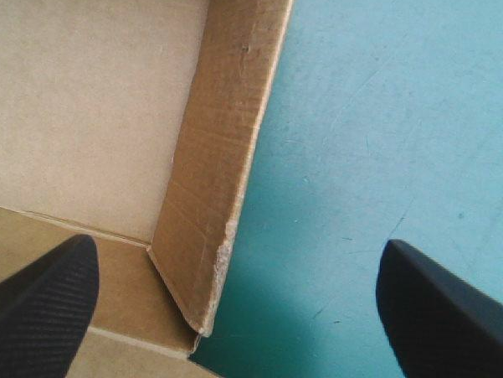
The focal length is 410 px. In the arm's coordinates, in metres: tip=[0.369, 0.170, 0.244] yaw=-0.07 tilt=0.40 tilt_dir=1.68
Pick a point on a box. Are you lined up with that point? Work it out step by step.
Box: pixel (120, 88)
Spot straight below the gripper: (253, 213)
Offset right in the picture ≈ -0.092 m
Offset up in the picture ≈ 0.083 m
Picture right, in the arm's axes = (cos(yaw), sin(yaw)) = (cos(-0.07), sin(-0.07)) = (0.998, -0.070)
Picture up, in the arm's axes = (-sin(yaw), cos(yaw)) = (0.070, 0.998)
Move = offset right × picture right + offset up × picture up = -0.092 × (0.998, -0.070) + 0.083 × (0.070, 0.998) = (-0.086, 0.089) m
New position = tip + move = (0.369, 0.170) + (-0.086, 0.089) = (0.283, 0.259) m
Distance to move = √((-0.086)² + 0.089²) = 0.124 m
Lined up (within 0.02 m)? 0.124 ≥ 0.02, so no
